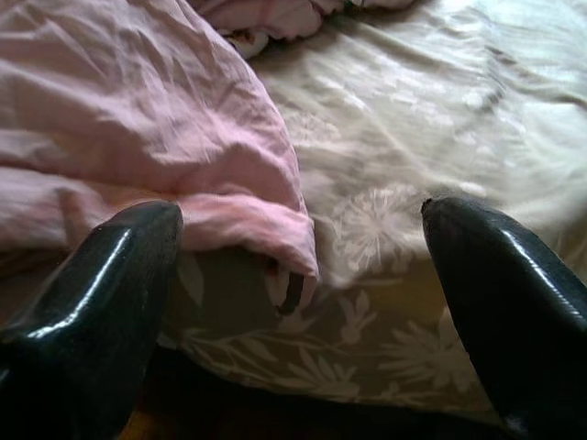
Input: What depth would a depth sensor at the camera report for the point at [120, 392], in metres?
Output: 0.065 m
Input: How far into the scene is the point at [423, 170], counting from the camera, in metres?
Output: 0.310 m
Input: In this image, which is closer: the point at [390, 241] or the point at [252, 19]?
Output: the point at [390, 241]
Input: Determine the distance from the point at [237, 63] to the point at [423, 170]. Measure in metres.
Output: 0.176 m
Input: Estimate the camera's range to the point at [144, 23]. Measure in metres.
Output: 0.258 m
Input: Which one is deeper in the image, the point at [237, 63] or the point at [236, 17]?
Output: the point at [236, 17]
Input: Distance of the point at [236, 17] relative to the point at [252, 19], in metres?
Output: 0.018 m
